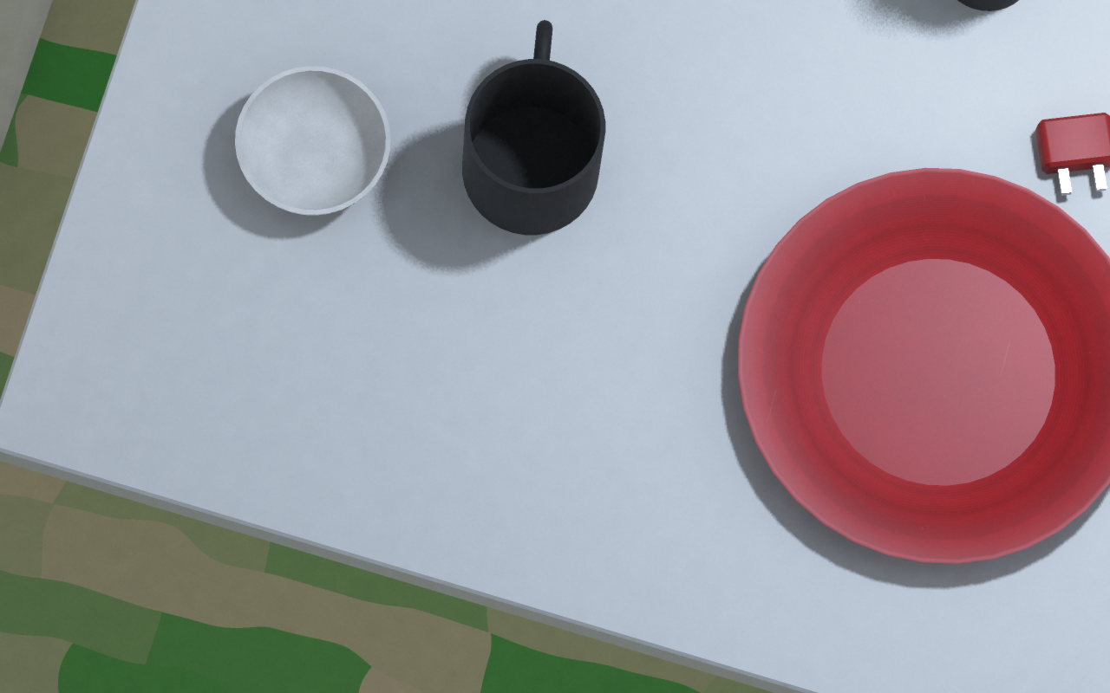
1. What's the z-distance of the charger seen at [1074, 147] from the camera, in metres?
The depth is 3.07 m.
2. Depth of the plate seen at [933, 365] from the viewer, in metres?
The depth is 3.04 m.
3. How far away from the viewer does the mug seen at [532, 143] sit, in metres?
That's 3.07 m.
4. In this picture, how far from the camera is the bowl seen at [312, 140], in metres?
That's 3.07 m.
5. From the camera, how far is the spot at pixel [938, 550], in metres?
The camera is 3.00 m from the spot at pixel [938, 550].
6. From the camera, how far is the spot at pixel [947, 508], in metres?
I'd say 3.01 m.
